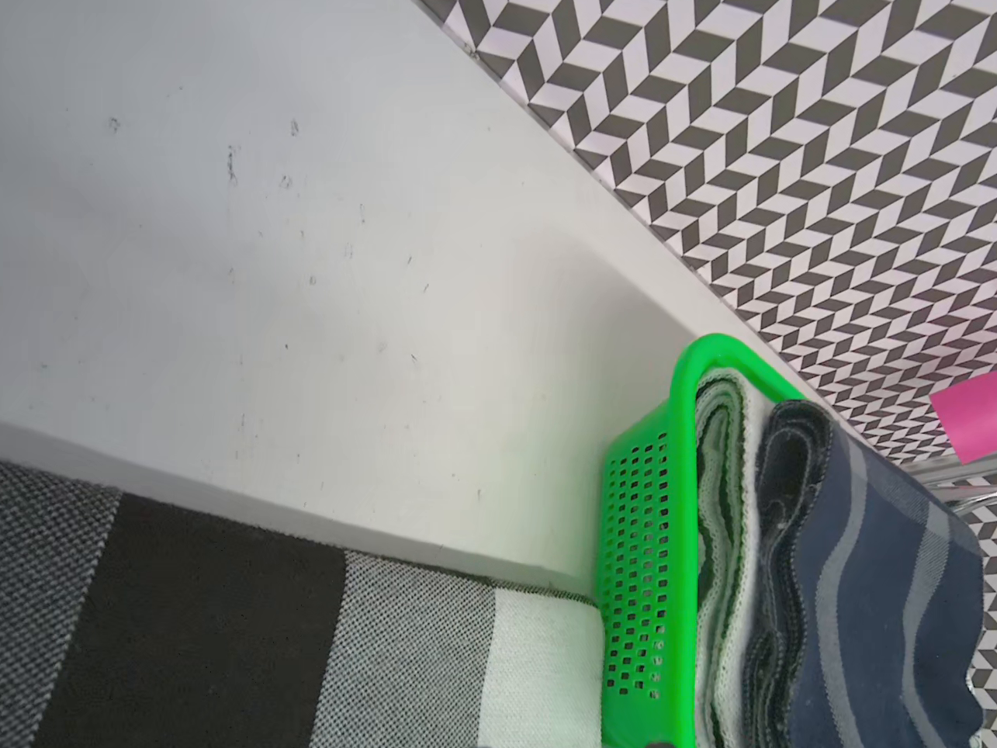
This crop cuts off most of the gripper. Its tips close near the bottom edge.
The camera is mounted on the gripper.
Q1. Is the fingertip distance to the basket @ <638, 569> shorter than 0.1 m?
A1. no

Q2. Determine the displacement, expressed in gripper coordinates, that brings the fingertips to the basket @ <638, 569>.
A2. right 0.067 m, down 0.102 m, forward 0.168 m

